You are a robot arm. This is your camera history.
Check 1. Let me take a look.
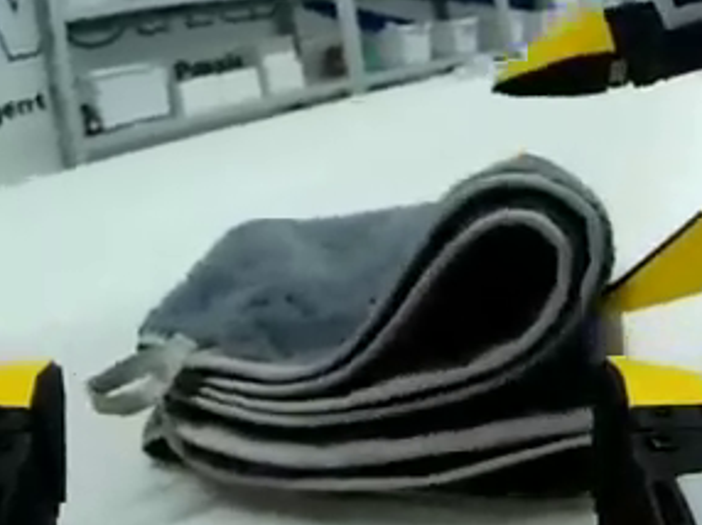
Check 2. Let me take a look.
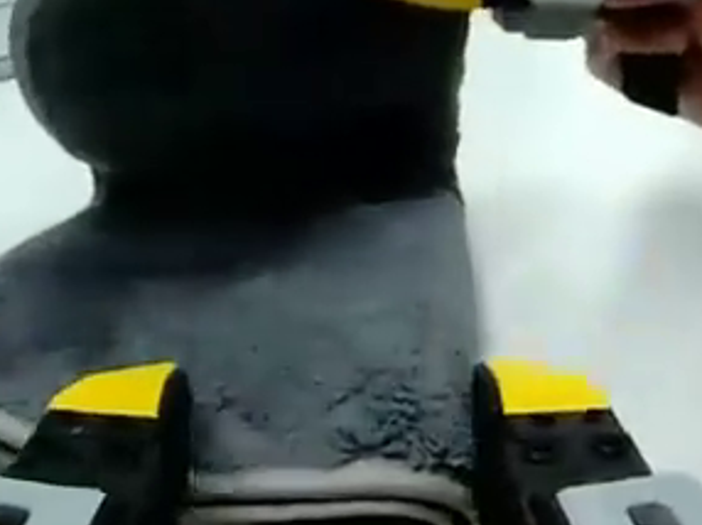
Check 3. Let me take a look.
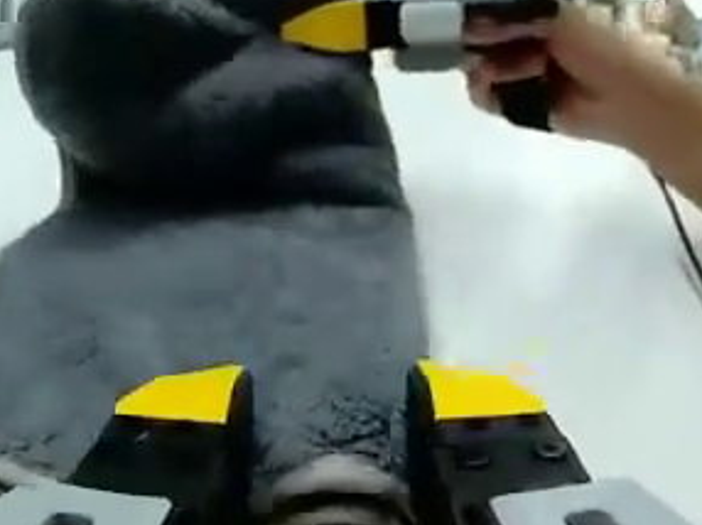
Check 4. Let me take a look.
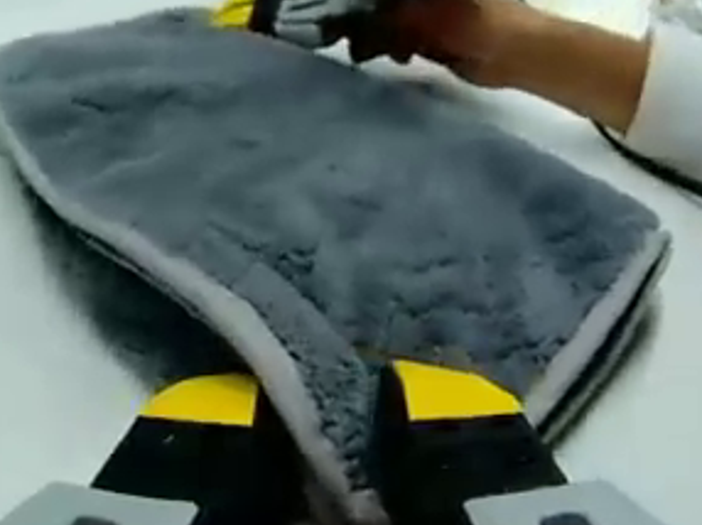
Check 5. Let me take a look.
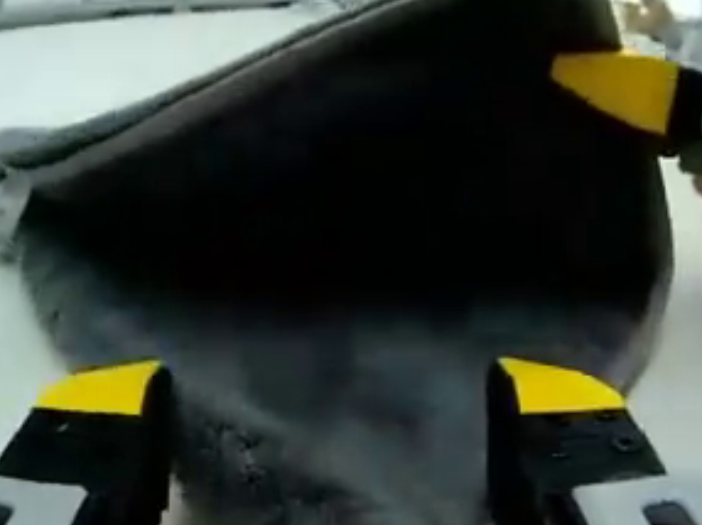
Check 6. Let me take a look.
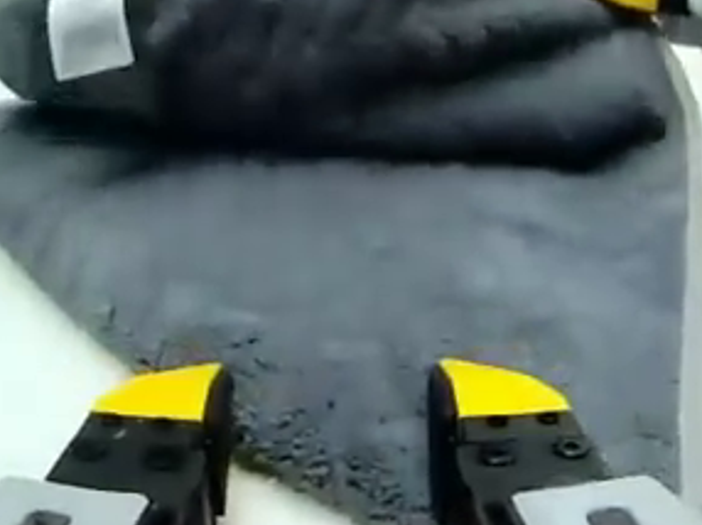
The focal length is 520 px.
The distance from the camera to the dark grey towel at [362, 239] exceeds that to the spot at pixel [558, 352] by 0.03 m.
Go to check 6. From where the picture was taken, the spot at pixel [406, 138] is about 0.22 m away.
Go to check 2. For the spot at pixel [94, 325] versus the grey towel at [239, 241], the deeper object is the grey towel at [239, 241].
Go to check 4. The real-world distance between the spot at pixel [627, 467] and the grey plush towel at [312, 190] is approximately 0.14 m.
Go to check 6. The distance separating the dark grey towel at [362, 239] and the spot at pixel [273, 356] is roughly 0.05 m.
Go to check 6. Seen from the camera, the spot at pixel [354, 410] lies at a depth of 0.11 m.
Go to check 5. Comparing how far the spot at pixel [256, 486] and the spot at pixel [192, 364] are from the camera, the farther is the spot at pixel [192, 364].
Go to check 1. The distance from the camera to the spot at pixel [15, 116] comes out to 2.14 m.
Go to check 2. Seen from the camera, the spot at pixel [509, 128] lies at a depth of 0.38 m.
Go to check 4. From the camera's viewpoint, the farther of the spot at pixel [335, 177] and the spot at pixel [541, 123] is the spot at pixel [541, 123].
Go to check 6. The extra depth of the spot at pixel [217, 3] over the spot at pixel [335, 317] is 0.04 m.
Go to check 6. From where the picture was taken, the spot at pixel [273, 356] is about 0.13 m away.
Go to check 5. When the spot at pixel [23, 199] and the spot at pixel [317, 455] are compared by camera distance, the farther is the spot at pixel [23, 199].
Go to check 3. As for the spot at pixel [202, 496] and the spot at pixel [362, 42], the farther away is the spot at pixel [362, 42].
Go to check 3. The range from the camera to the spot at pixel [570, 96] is 0.27 m.
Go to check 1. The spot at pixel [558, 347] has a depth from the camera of 0.14 m.
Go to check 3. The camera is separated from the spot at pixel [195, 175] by 0.25 m.
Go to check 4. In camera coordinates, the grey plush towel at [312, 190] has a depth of 0.18 m.
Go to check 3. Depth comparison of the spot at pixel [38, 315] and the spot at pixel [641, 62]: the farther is the spot at pixel [641, 62].
